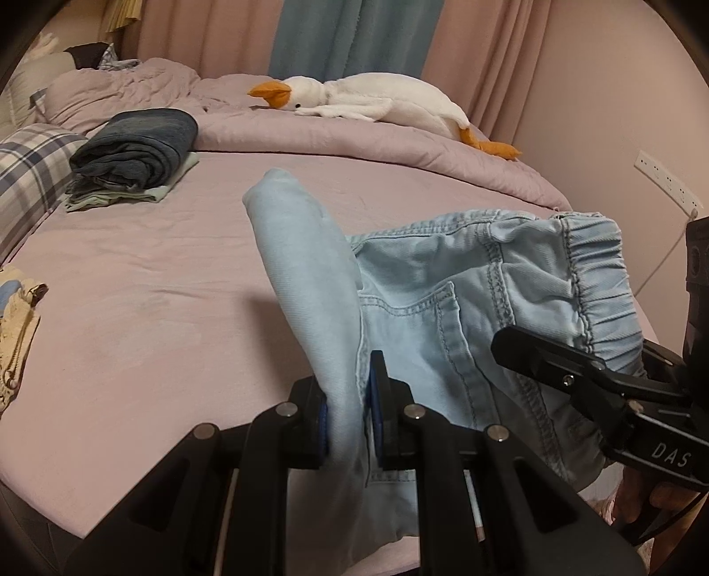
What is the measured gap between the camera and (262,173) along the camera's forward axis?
43.8 cm

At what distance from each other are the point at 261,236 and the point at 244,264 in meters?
0.167

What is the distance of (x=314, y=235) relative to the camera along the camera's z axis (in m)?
0.132

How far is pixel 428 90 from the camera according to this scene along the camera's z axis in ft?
2.177

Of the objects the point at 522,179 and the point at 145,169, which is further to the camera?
the point at 522,179

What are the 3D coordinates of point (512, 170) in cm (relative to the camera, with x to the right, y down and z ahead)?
(48.5, -36.5, 67.2)

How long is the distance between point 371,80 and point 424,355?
33.51 inches

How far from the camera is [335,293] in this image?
121 millimetres

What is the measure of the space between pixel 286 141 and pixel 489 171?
1.749ft

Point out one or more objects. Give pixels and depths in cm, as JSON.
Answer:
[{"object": "pink bed", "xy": [155, 266], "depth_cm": 23.6}]

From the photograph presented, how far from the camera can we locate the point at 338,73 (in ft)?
3.276

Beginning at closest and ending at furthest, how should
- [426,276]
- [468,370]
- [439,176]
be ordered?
[468,370] → [426,276] → [439,176]

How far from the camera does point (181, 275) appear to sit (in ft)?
0.777

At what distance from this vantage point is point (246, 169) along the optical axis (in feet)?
1.443

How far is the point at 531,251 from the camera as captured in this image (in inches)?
5.06

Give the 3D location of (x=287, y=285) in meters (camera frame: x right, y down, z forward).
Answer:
(-0.028, -0.001, 0.109)

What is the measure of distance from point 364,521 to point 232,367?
0.144 m

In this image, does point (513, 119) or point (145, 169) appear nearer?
point (145, 169)
